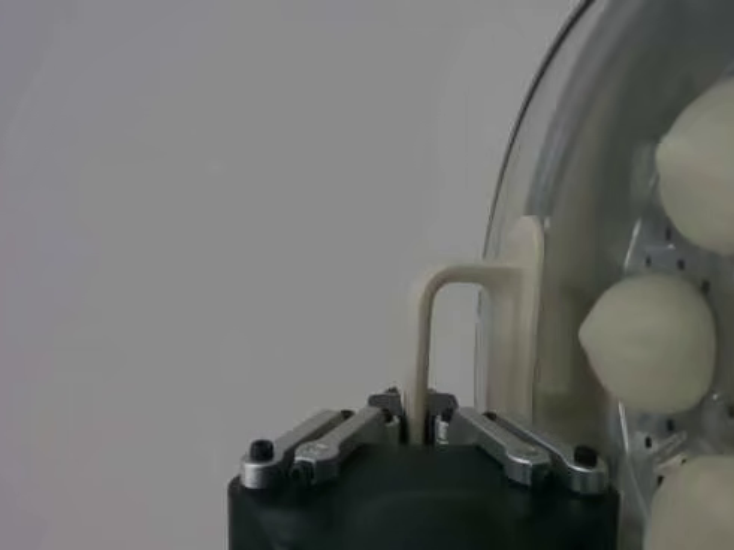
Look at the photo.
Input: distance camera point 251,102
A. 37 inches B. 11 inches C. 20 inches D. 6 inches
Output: C
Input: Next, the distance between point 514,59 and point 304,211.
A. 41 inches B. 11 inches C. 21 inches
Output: B
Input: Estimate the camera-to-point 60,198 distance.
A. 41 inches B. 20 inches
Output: B
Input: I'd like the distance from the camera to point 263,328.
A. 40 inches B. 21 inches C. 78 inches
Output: B
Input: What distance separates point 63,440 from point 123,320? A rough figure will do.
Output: 5 inches
